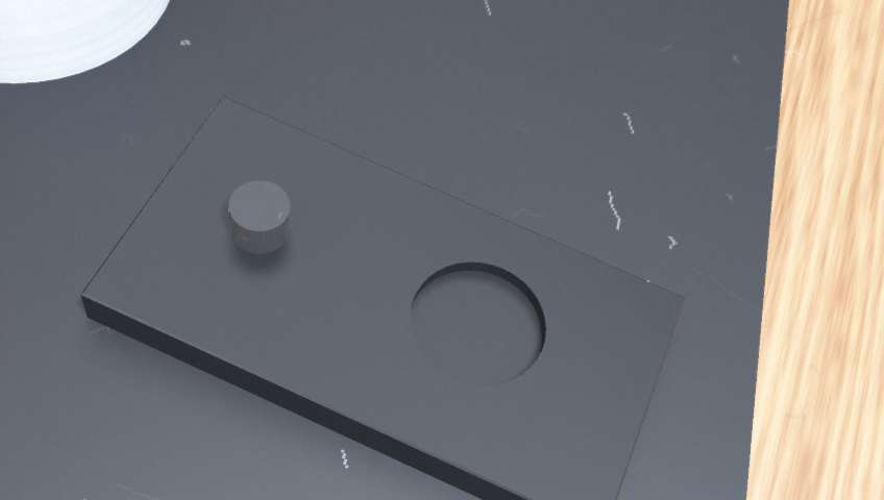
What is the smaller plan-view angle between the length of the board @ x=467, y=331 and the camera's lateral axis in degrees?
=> 23 degrees
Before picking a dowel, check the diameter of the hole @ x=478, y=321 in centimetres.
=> 4 cm
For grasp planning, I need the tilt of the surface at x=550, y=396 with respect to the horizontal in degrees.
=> 0 degrees
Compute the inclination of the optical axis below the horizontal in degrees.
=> 58 degrees
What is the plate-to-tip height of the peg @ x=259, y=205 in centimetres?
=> 1 cm
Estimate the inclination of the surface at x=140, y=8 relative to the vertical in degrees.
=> 3 degrees
